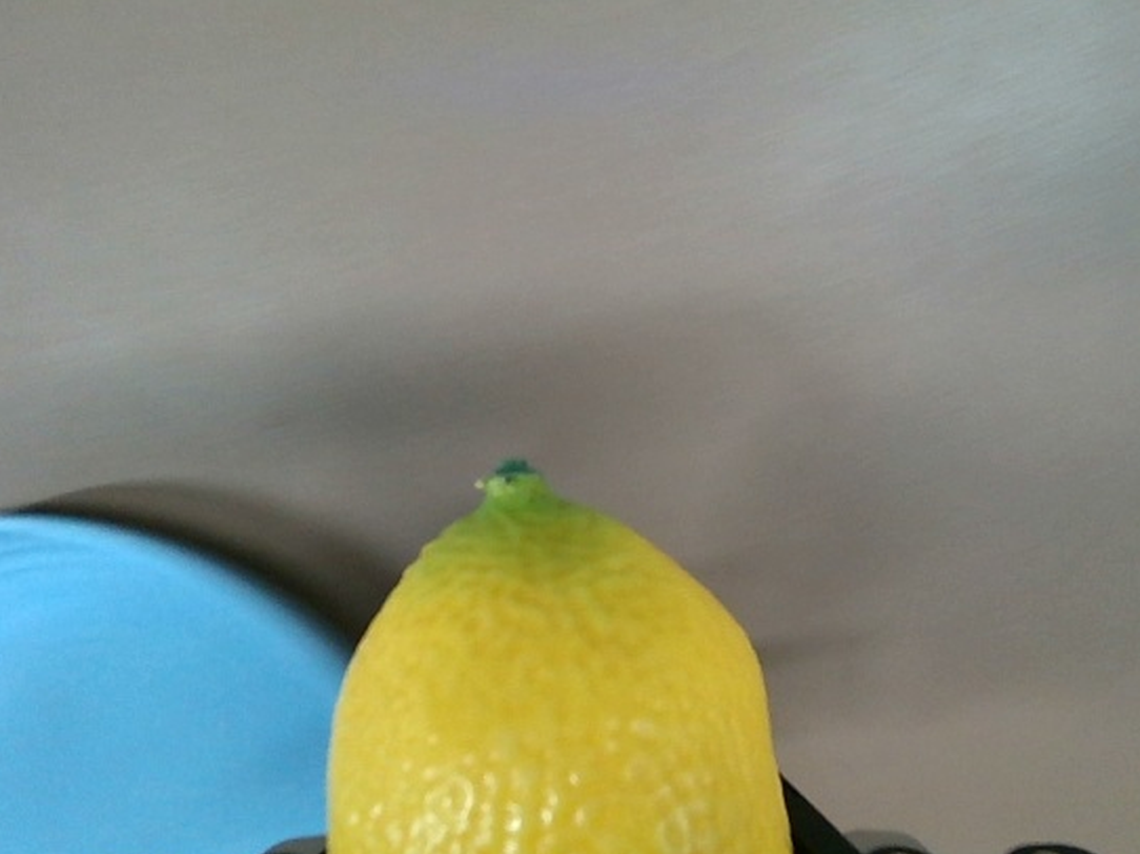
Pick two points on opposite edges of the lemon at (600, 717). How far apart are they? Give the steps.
Actual size ~ 5.5 cm
Endpoints: (335, 717), (766, 717)
Apparent size = 766 - 335 = 431 px
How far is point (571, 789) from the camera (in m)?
0.085
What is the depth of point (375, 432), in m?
0.203
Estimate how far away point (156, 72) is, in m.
0.183
